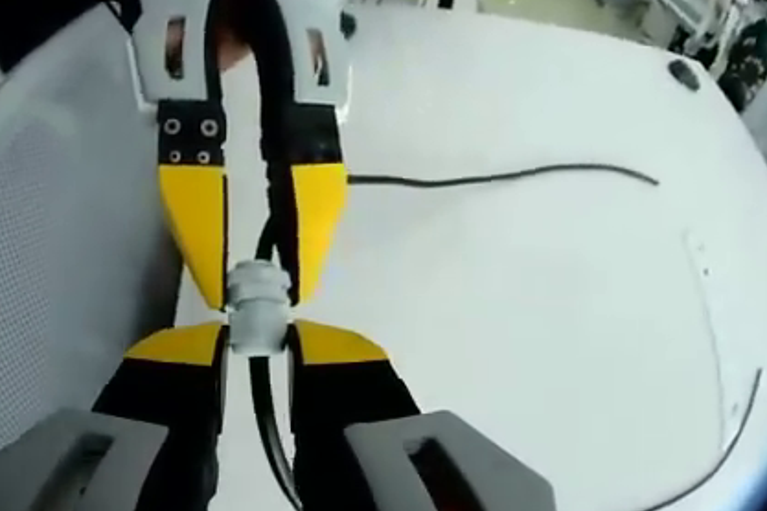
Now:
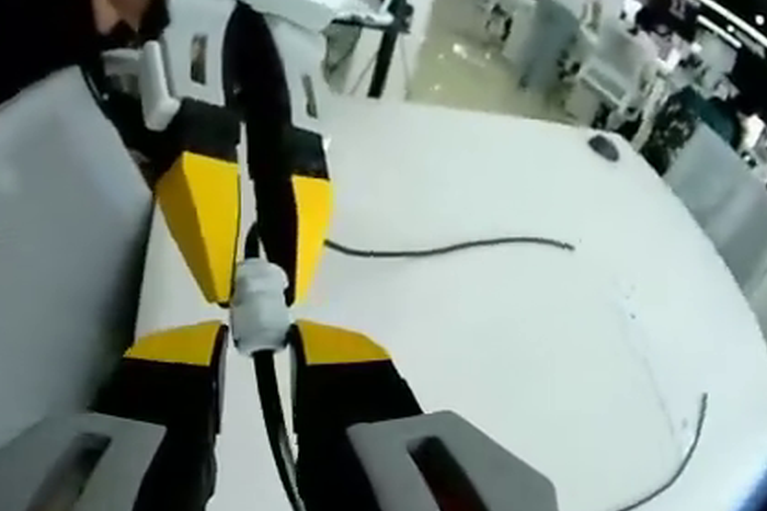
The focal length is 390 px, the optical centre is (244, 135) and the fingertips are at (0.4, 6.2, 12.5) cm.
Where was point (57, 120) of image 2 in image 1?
[88, 62]
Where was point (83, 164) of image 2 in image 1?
[124, 103]
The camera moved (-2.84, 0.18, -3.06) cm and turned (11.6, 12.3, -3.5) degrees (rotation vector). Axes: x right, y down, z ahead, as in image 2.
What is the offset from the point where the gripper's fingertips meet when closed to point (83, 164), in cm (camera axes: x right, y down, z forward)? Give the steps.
Match in image 1: (124, 103)
Lens distortion: too large to triangulate
Estimated depth ≈ 33.5 cm
Right of the camera ≈ -14.7 cm
Down from the camera ≈ 2.7 cm
Offset = (right, down, depth) - fingertips = (-14.7, 2.7, 33.5) - (0.4, 6.2, 12.5) = (-15.1, -3.5, 21.0) cm
Is that point where the fingertips would close? no
